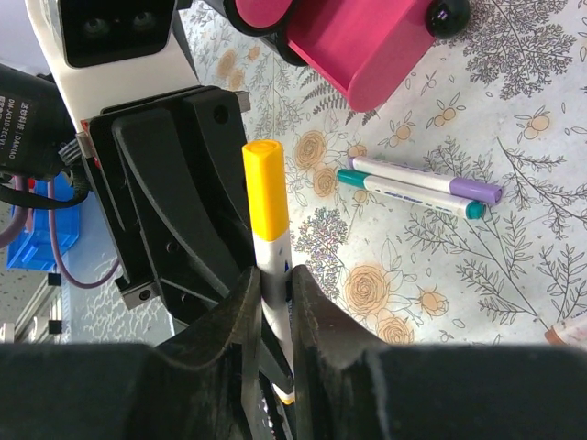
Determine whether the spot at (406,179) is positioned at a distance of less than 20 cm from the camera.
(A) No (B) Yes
A
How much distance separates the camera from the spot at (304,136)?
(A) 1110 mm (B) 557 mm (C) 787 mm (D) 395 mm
D
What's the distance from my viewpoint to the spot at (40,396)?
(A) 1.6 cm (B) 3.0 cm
B
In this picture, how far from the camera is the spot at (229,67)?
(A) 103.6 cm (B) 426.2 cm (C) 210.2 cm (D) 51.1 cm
D
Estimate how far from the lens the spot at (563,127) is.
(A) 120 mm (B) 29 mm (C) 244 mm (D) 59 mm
C
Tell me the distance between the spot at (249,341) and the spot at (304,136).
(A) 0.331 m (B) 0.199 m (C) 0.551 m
A
